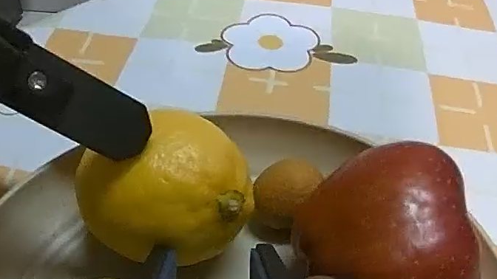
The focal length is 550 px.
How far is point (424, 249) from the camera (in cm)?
13.8
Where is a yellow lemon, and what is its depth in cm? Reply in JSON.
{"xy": [161, 195], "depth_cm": 14.3}
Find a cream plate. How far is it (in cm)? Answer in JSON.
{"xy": [33, 262], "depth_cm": 19.1}
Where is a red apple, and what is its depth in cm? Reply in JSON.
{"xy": [398, 226], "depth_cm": 14.3}
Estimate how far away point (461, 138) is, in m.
0.246
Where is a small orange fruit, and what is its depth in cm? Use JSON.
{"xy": [285, 190], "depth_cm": 18.9}
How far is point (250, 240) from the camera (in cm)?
20.2
